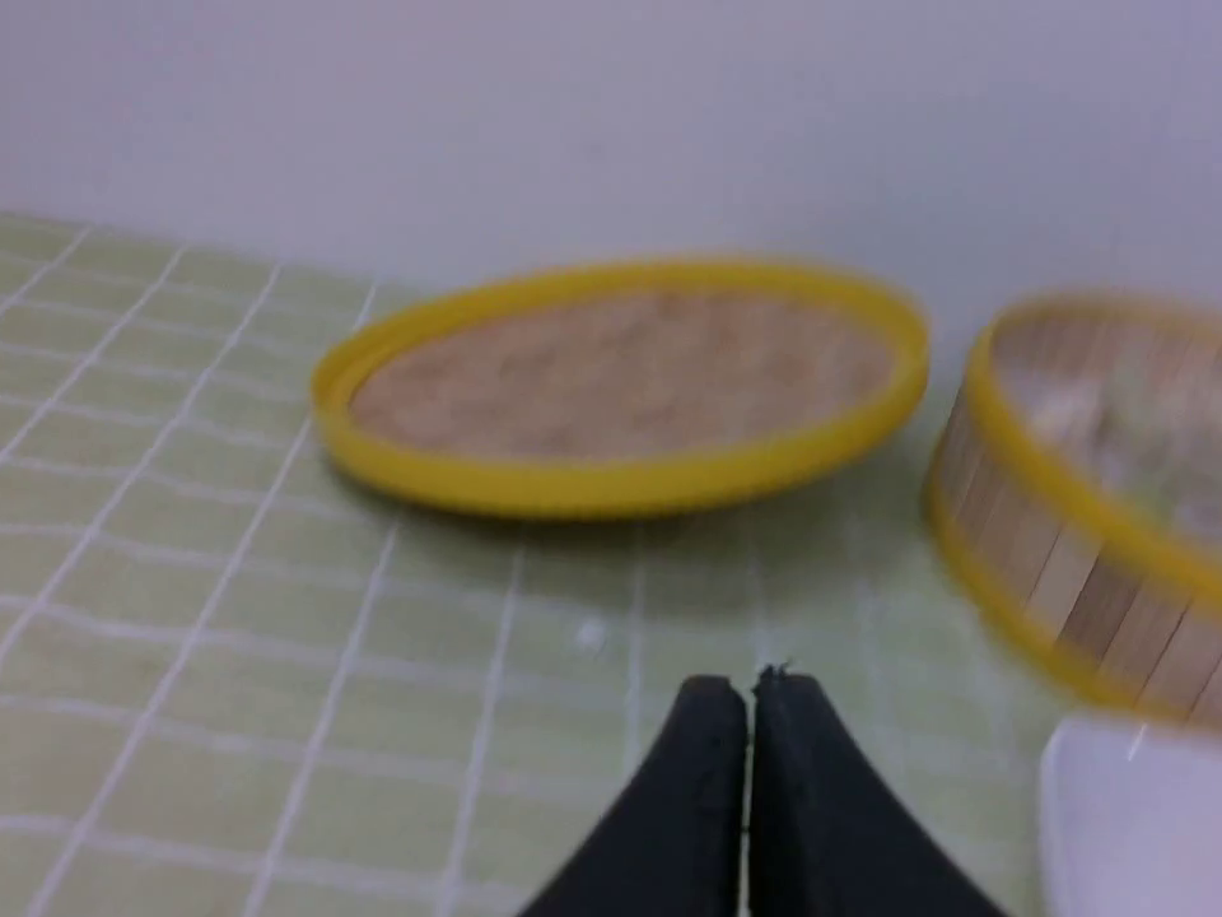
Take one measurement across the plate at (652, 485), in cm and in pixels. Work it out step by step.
True span ≈ 24.6 cm
Edges: (315, 411), (927, 369)
Span in pixels = √((927 - 315)² + (411 - 369)²) = 613 px
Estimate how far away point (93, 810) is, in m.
0.309
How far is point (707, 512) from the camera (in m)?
0.507
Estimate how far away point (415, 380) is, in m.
0.526
